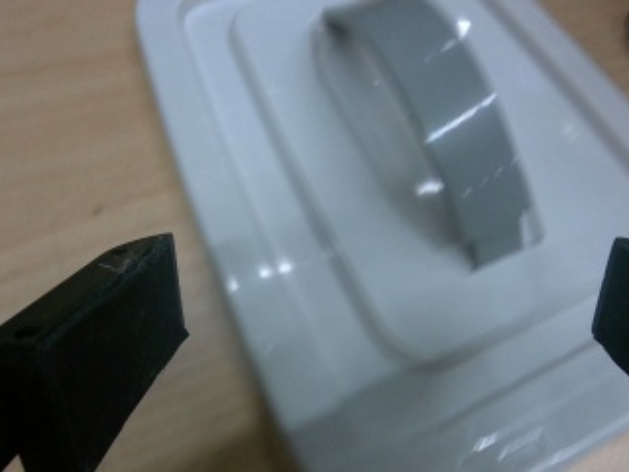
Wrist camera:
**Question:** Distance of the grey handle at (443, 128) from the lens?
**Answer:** 11.6 centimetres

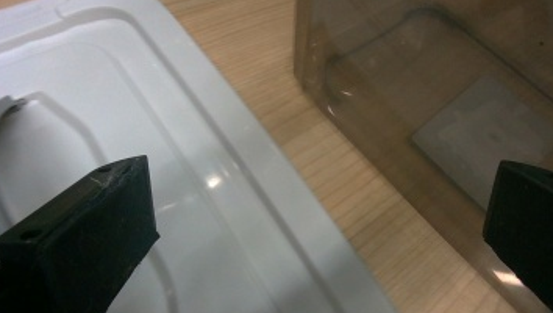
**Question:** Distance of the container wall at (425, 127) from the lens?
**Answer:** 16.9 centimetres

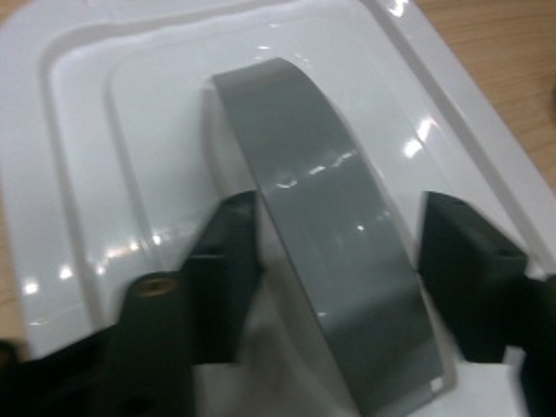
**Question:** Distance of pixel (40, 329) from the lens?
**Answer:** 11.4 centimetres

